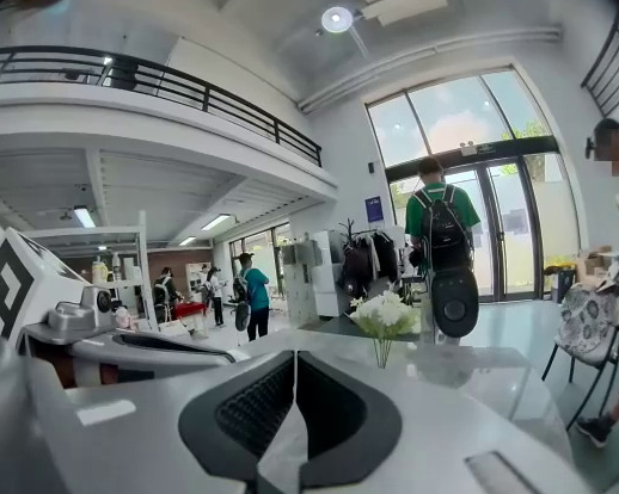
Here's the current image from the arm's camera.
the spot at pixel x=388, y=172 minus the spot at pixel x=405, y=370 depth ... 2.99m
distance from the spot at pixel x=230, y=235 to the spot at pixel x=274, y=183 ... 3.57m
direct distance the spot at pixel x=377, y=137–the spot at pixel x=350, y=267 ... 2.91m
distance between the spot at pixel x=388, y=172 and the spot at pixel x=347, y=247 ... 1.91m
farther item, the spot at pixel x=377, y=137 vs the spot at pixel x=350, y=267 ... the spot at pixel x=377, y=137
viewer distance to the spot at pixel x=347, y=247 ... 2.97m
